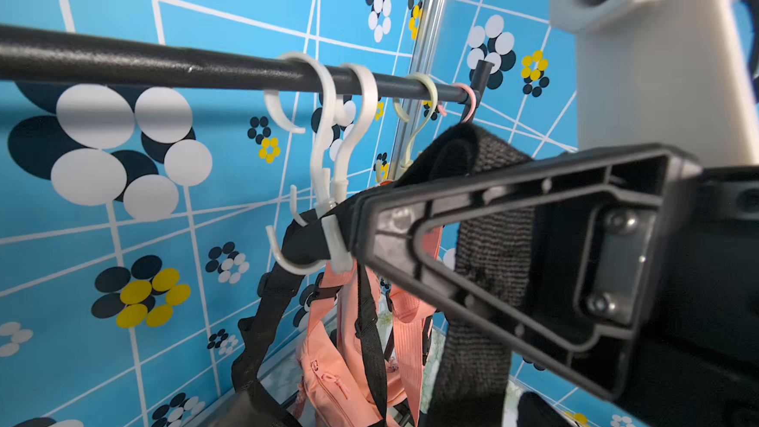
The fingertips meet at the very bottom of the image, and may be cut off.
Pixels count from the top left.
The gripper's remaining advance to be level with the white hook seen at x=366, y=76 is 169 mm.
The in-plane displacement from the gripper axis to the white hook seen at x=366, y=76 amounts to 9 mm to the left and 94 mm up.
